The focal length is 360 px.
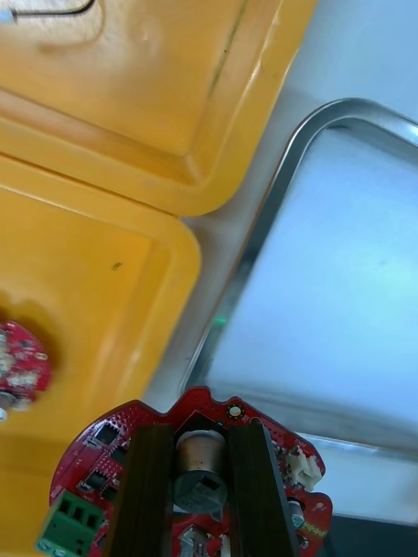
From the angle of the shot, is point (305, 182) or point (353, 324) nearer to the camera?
point (305, 182)

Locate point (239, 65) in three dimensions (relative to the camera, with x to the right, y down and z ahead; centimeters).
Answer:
(1.5, -10.6, 17.4)

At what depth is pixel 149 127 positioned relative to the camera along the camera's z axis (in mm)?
216

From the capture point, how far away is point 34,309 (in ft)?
0.845

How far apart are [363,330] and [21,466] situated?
12.81 inches

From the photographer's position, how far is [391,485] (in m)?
0.427

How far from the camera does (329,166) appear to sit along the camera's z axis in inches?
9.48

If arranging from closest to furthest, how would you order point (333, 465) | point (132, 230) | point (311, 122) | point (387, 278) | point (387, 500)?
1. point (132, 230)
2. point (311, 122)
3. point (387, 278)
4. point (333, 465)
5. point (387, 500)

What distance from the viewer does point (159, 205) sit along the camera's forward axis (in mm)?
174

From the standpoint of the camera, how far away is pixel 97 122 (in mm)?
210

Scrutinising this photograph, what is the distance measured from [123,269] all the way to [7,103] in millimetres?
121

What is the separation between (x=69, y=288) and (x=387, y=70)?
0.838 feet

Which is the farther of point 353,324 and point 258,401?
point 258,401

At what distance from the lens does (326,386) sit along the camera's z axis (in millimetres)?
331

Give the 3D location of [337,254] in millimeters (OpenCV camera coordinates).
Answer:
(97, -18, 271)

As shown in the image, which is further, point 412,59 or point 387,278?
point 387,278

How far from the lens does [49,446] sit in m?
0.317

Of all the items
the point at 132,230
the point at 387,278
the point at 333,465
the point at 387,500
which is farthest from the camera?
the point at 387,500

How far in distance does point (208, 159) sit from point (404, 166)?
0.154 meters

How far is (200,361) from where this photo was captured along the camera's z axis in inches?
11.09

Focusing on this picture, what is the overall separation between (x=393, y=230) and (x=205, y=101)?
0.166 m

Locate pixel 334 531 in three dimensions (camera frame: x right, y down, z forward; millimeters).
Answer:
(152, 306, 444)
